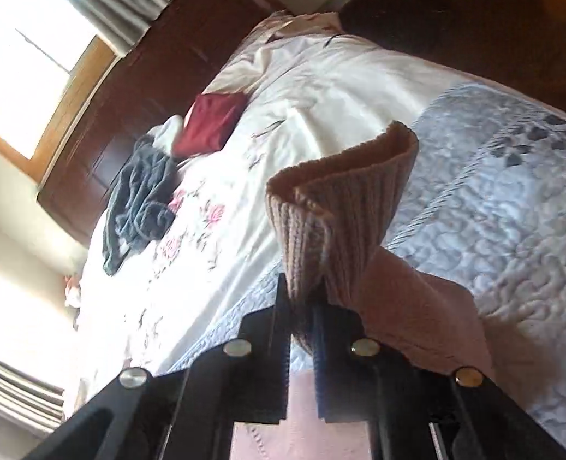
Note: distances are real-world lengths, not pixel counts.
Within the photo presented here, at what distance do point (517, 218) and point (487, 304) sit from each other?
3.35 inches

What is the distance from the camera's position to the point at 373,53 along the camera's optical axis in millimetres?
644

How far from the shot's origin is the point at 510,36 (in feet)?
3.23

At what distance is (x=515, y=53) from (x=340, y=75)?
861mm

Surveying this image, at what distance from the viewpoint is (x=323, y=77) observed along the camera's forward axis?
0.78 m

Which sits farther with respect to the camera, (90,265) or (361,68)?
(90,265)

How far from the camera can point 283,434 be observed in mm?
327

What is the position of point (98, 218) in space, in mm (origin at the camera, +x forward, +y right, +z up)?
(1751, -1080, 46)

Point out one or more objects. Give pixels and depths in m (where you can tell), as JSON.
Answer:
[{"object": "dark wooden headboard", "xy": [190, 36], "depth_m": 1.344}, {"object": "bright window", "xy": [10, 58]}]

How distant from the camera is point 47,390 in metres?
1.30

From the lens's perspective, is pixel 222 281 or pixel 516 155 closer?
pixel 516 155

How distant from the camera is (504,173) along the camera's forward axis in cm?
28.2

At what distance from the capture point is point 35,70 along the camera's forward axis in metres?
1.38

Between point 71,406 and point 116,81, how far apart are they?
1.46 meters

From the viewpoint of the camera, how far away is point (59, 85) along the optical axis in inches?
58.08

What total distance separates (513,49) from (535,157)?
1.15m

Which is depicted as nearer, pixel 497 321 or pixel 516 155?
pixel 497 321

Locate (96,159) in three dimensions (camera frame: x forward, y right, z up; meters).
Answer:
(1.597, -1.020, 0.363)
